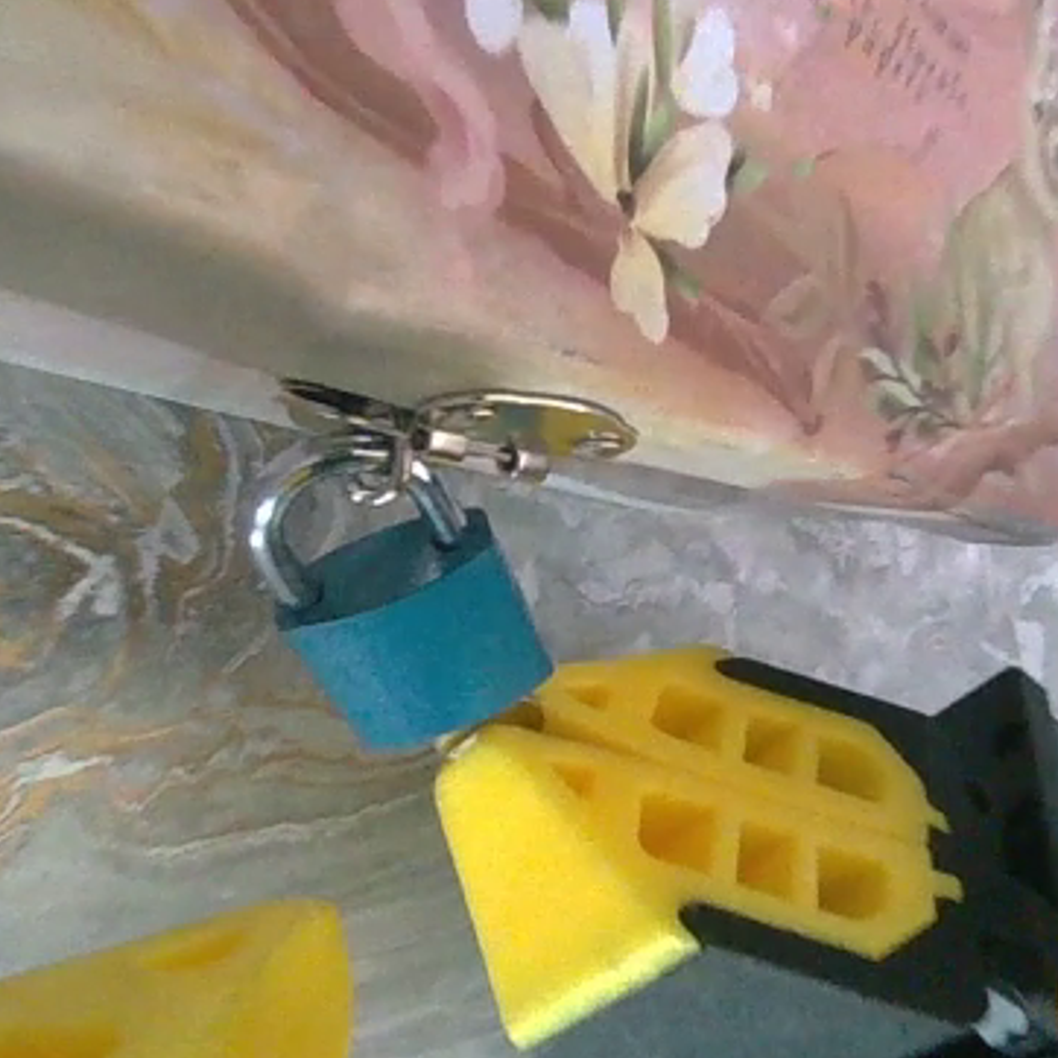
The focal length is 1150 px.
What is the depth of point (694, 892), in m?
0.136
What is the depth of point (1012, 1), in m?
0.155
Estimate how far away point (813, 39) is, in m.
0.114
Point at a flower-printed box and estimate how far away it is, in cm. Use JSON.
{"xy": [705, 130], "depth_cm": 10.1}
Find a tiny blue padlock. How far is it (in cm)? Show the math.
Location: (413, 626)
Endpoints: (286, 636), (496, 538)
Apparent size = √((496 - 286)² + (636 - 538)²) = 232 px
Actual size ≈ 2.4 cm
Depth = focal length × actual size / apparent size = 1150 × 2.4 / 232 = 11.9 cm
